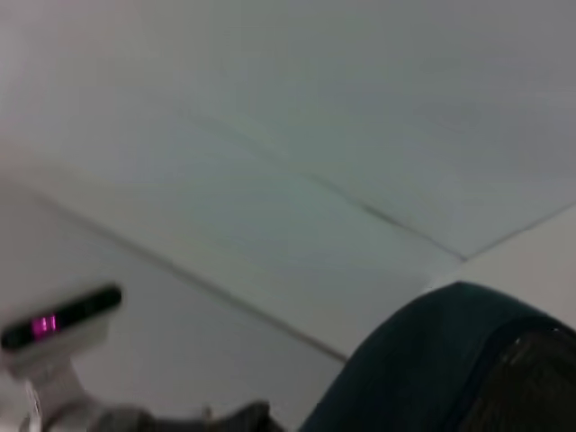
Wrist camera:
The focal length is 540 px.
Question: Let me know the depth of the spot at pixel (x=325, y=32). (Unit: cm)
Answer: 45.7 centimeters

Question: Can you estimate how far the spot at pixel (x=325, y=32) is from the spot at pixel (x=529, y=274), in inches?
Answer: 13.4 inches

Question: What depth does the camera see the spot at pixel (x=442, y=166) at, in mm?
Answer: 553 millimeters

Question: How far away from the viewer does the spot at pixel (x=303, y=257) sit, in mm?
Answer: 948 millimeters

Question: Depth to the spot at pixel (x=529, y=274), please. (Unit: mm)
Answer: 590 millimeters

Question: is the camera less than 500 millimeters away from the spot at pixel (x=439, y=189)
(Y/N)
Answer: N

